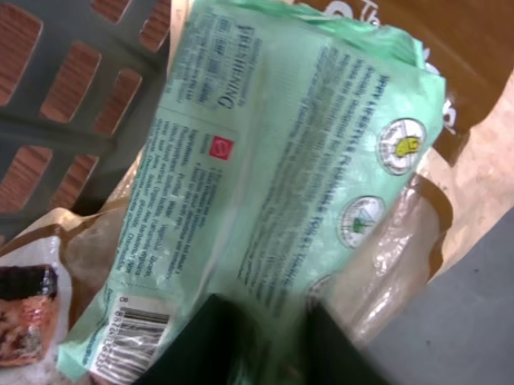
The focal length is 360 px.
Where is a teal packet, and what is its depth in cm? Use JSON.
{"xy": [296, 129], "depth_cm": 8.4}
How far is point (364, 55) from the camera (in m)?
0.08
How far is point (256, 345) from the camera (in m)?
0.09
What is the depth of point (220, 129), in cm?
9.1
